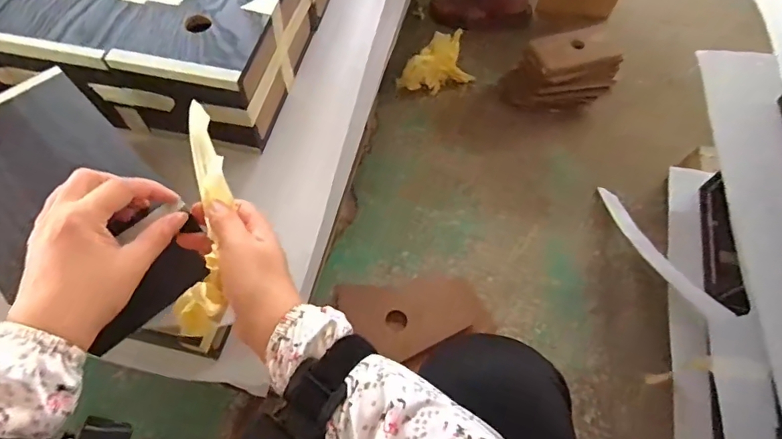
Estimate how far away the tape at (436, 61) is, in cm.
106.9
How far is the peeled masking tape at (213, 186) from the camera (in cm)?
38.6
